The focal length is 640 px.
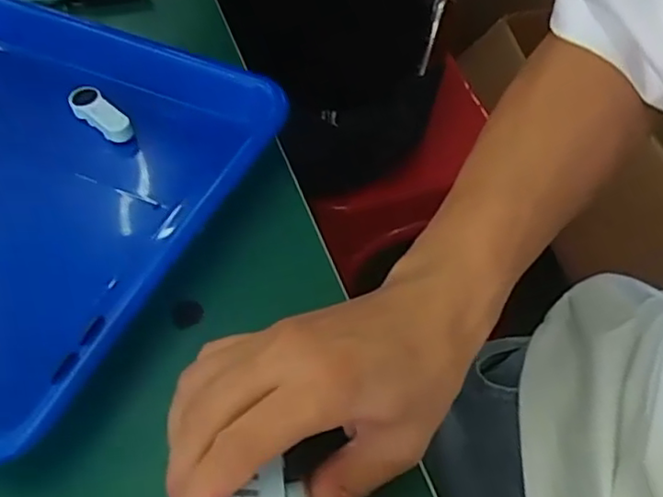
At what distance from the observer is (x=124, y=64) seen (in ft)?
1.29

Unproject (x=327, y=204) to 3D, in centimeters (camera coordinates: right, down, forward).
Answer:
(-0.4, -5.0, 73.2)

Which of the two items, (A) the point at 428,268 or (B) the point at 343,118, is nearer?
(A) the point at 428,268

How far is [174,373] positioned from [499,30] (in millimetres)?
1125

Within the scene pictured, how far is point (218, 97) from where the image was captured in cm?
37.8

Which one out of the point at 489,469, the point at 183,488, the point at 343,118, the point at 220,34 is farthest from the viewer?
the point at 343,118

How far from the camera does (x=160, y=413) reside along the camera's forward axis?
0.29 meters

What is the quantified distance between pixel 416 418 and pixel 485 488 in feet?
0.43

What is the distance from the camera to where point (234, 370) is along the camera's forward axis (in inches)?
9.25

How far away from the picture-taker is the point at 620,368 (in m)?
0.33

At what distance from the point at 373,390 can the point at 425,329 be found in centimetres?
3.6

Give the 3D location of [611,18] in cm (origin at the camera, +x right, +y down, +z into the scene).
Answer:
(12.9, -10.6, 29.5)

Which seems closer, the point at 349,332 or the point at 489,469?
the point at 349,332

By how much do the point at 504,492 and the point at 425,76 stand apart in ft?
1.53

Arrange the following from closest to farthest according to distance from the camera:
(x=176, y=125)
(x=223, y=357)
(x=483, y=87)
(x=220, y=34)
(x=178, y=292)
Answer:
(x=223, y=357)
(x=178, y=292)
(x=176, y=125)
(x=220, y=34)
(x=483, y=87)

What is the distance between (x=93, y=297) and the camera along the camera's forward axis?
31.5cm

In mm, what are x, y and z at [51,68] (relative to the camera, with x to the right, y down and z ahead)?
(-179, -115, 413)

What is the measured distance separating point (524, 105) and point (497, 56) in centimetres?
104.9

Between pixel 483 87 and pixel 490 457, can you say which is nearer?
pixel 490 457

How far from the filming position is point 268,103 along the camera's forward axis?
0.36 meters

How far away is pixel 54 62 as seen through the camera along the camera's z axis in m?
0.41

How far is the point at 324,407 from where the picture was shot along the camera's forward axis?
21.9cm

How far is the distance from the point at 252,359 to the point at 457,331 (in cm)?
8.3
